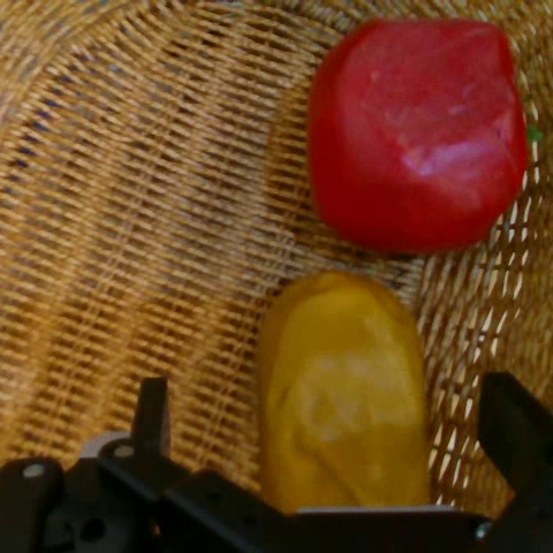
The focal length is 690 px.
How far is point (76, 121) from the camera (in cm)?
29.0
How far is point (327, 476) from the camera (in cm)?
21.0
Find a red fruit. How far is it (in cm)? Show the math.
Position in the image: (416, 133)
Edges: (309, 136), (525, 136)
Size in pixels = 525 − 309 = 216 px
True size ≈ 6.4 cm
Distance = focal length × true size / size in pixels = 690 × 6.4 / 216 = 20.4 cm
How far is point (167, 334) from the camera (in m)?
0.272
